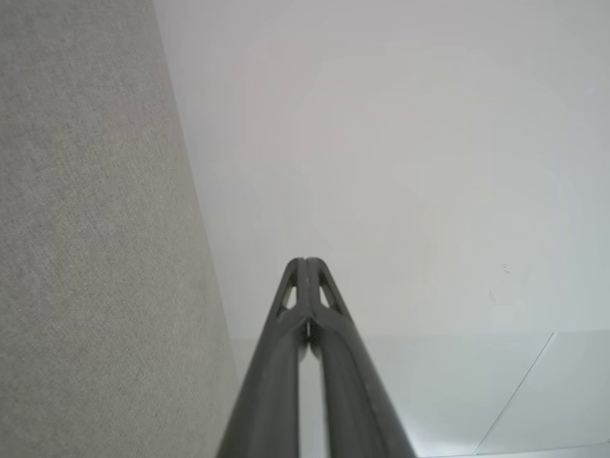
I'm wondering how far the spot at [1, 60] is from the grey fabric at [28, 254].
=> 100 millimetres
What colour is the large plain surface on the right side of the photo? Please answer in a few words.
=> White or off-white
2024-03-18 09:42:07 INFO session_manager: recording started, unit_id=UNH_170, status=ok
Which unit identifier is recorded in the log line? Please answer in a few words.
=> UNH_170
Which is at less depth: the spot at [16, 247] or the spot at [188, 214]?
=> The spot at [16, 247]
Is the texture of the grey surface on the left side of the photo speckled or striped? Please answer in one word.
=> Speckled
The spot at [1, 60] or the spot at [44, 130]: which one is nearer the camera?
=> The spot at [1, 60]
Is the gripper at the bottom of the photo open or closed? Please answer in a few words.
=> It appears closed
If I'm looking through this camera, how far away is the grey fabric at [28, 254]?
=> 164 millimetres
